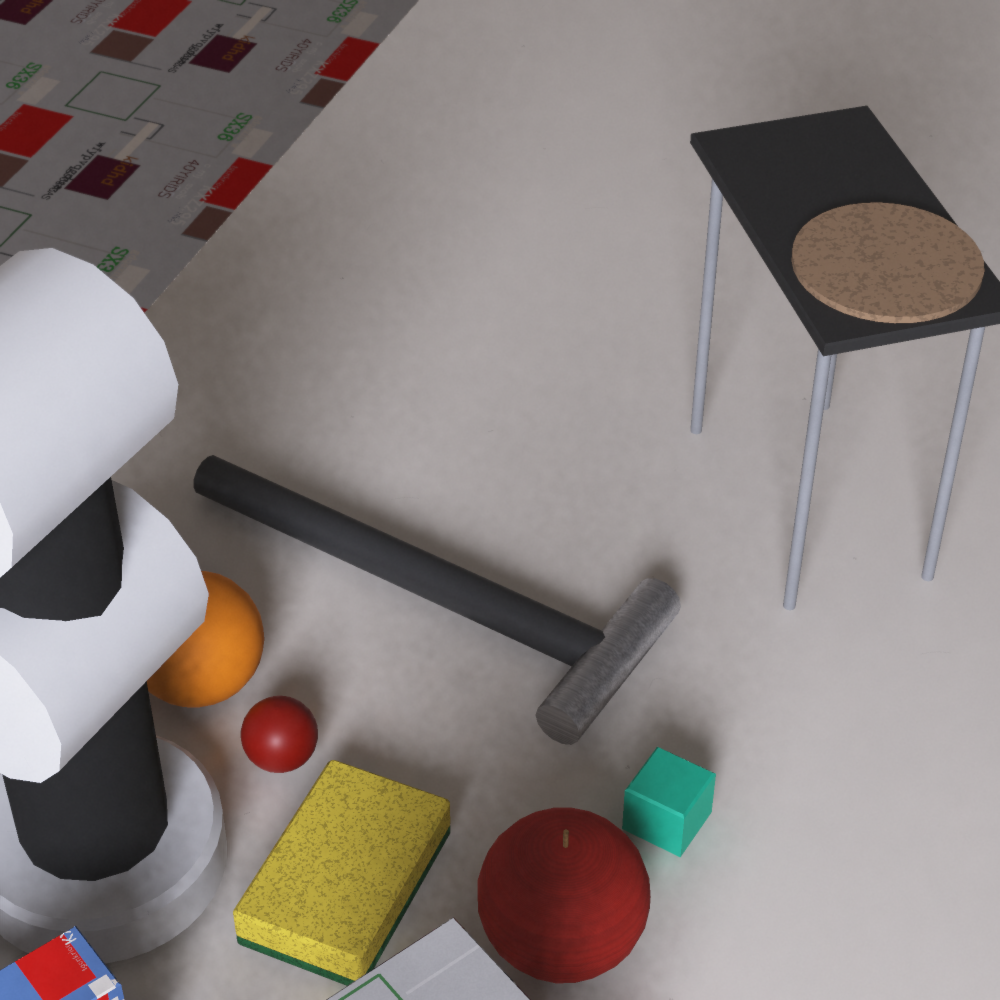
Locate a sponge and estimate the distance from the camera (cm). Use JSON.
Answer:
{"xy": [343, 873], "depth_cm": 100.3}

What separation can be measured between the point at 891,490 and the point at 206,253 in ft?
1.612

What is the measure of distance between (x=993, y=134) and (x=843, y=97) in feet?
0.376

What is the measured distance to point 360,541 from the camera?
46.16 inches

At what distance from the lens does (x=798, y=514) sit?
1117mm

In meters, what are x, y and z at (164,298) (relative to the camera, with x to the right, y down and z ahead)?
(-0.221, -0.133, 1.373)

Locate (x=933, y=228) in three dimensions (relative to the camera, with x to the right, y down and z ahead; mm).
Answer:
(224, -140, 1077)

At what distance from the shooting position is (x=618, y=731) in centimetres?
110.2

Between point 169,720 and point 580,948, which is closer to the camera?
point 580,948

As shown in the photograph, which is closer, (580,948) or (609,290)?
(580,948)

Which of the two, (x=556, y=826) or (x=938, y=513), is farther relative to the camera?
(x=938, y=513)

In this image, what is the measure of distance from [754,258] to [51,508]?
0.713 m

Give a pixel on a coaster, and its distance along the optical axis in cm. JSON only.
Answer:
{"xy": [887, 262], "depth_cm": 105.5}

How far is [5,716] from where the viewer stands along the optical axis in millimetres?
882

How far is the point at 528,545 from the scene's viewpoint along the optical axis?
1204 millimetres

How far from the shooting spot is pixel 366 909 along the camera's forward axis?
3.240 feet

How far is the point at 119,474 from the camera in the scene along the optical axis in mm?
1248

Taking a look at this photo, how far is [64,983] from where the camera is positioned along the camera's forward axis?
34.59 inches

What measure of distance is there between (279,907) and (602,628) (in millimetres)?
263
